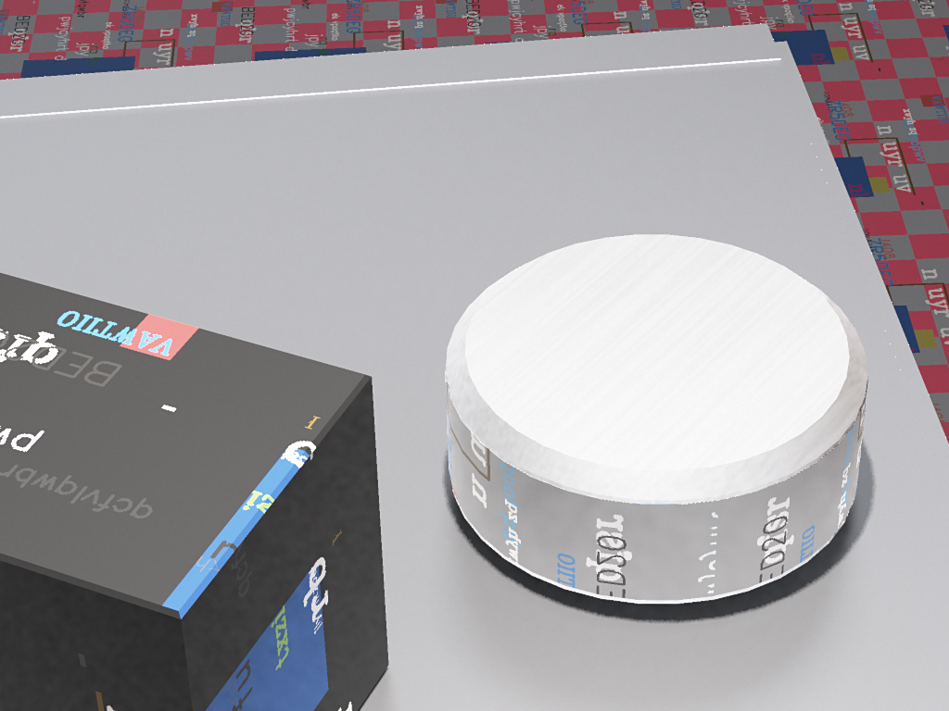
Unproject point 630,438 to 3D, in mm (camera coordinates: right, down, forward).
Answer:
(30, 16, 473)

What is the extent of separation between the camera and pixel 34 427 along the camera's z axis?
42.0cm

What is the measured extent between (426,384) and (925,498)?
0.365ft

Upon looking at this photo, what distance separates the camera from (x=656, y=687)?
470 millimetres

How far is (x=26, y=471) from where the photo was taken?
0.411 m

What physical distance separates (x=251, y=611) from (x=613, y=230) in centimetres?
20.6

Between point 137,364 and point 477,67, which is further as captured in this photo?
point 477,67

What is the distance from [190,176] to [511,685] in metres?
0.192

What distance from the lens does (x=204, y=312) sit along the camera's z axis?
0.566 metres

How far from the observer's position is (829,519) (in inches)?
19.28

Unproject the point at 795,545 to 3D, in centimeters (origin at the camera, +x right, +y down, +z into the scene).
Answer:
(6.3, 3.7, 48.4)

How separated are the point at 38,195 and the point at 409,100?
99 millimetres

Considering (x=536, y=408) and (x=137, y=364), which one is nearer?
(x=137, y=364)

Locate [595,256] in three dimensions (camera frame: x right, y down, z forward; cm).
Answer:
(2.5, -2.1, 52.0)

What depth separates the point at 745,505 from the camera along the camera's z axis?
469 mm

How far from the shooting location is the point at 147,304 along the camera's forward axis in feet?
1.865

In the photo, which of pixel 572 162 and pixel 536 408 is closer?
pixel 536 408

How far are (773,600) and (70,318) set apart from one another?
0.490 feet

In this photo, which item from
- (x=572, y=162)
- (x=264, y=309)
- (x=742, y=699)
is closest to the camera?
(x=742, y=699)

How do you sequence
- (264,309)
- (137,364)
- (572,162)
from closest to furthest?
1. (137,364)
2. (264,309)
3. (572,162)

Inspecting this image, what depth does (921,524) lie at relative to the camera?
1.654ft

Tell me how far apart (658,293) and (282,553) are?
0.127 meters

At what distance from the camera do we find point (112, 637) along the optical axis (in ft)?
1.294
